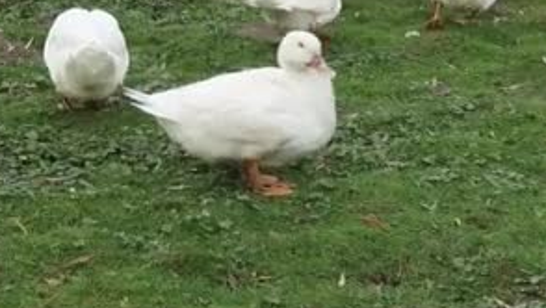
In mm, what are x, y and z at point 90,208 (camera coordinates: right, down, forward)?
(-850, 255, 5799)

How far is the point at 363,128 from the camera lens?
7084mm

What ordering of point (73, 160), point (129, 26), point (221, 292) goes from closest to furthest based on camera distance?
point (221, 292), point (73, 160), point (129, 26)

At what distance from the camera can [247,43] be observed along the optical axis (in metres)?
8.82

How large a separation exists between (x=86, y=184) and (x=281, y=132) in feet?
3.33

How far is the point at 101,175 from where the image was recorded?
621cm

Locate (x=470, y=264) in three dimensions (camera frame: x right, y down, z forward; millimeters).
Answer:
(857, 479, 5462)

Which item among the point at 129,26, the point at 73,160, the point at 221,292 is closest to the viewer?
the point at 221,292

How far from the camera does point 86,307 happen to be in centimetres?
486

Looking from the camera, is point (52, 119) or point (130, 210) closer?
point (130, 210)

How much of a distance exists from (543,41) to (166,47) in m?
2.85

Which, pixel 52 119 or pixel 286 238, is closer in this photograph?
pixel 286 238

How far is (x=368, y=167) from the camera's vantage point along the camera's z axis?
6.49 metres

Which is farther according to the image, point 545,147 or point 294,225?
point 545,147

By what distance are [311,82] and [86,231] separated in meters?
1.32

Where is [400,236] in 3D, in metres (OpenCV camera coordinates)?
(0.57, 0.37, 5.66)

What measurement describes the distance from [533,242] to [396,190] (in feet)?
2.53

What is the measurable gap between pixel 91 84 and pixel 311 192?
1.48 m

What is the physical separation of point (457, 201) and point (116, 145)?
71.2 inches

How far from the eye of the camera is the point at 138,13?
9512mm

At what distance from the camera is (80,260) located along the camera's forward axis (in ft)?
17.3

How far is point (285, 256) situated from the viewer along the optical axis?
17.7 ft

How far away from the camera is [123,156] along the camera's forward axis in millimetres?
6455
